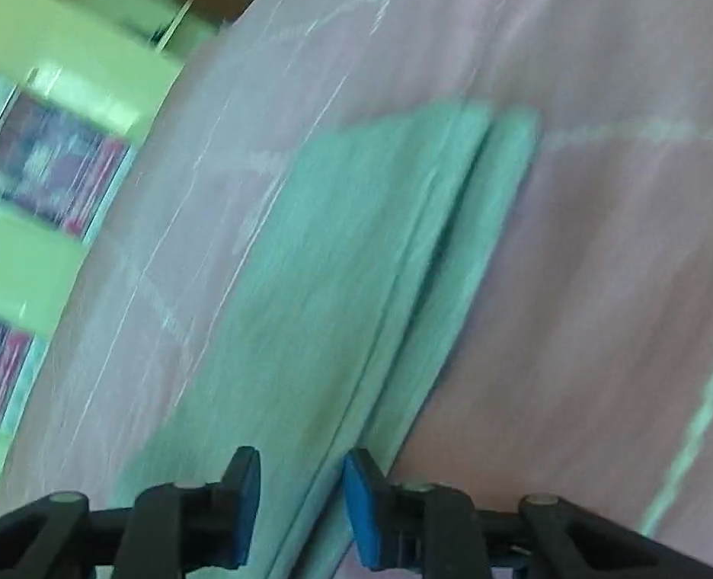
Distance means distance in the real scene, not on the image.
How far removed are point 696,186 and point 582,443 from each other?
7.2cm

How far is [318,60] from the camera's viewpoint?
15.76 inches

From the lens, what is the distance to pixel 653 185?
139mm

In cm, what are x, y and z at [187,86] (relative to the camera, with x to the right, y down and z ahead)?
(-31.5, -39.2, 101.2)

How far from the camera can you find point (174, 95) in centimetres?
116.5

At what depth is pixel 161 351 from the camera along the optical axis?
412mm

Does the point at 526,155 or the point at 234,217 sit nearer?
the point at 526,155

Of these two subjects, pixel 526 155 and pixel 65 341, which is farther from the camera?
pixel 65 341

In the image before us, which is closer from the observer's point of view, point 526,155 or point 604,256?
point 604,256

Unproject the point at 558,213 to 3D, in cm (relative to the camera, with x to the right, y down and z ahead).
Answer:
(6.0, -2.3, 16.3)

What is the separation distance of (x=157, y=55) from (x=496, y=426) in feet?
6.782

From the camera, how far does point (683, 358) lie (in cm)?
11.2

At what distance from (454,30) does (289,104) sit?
0.564ft

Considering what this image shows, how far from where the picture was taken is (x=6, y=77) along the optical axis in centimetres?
160.3

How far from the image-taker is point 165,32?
2056 mm

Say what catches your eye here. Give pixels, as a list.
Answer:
- pants [341,285]

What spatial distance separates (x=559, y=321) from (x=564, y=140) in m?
0.066

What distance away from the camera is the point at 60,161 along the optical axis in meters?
1.751
